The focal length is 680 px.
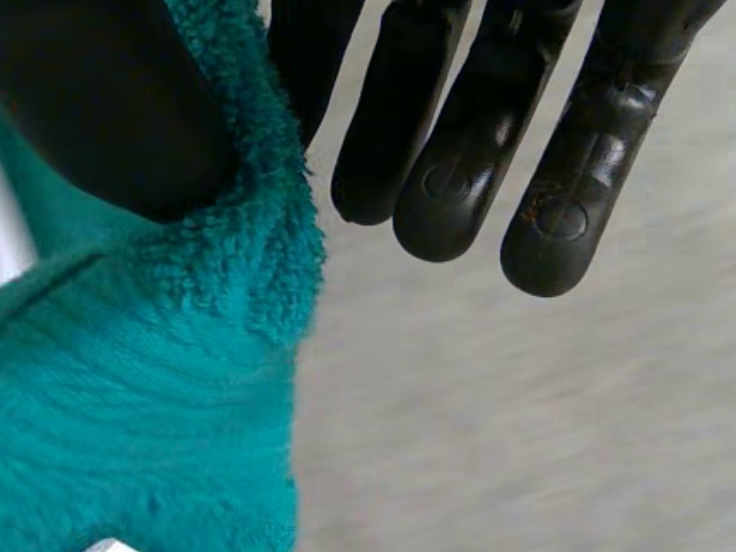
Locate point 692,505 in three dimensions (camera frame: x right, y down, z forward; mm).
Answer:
(258, 182, 543)

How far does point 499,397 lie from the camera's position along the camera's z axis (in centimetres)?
56.7

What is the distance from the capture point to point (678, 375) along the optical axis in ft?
1.818

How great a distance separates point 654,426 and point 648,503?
0.061 m

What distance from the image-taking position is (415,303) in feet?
1.907

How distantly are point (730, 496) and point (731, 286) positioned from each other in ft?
0.549

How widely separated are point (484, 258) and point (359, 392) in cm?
15.6

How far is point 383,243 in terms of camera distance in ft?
1.928

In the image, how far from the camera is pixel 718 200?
0.564 m

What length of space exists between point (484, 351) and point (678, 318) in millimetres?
159

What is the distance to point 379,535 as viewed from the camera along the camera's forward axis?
565mm

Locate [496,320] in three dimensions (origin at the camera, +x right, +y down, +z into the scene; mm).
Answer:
(108, 37, 573)

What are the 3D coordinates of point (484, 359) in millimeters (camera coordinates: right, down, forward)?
(97, 70, 571)

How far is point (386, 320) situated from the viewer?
0.583 metres

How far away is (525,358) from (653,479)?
0.138m

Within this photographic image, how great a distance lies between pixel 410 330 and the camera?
0.579 m

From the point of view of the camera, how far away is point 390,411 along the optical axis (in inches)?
22.61

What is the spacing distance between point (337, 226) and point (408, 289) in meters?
0.084
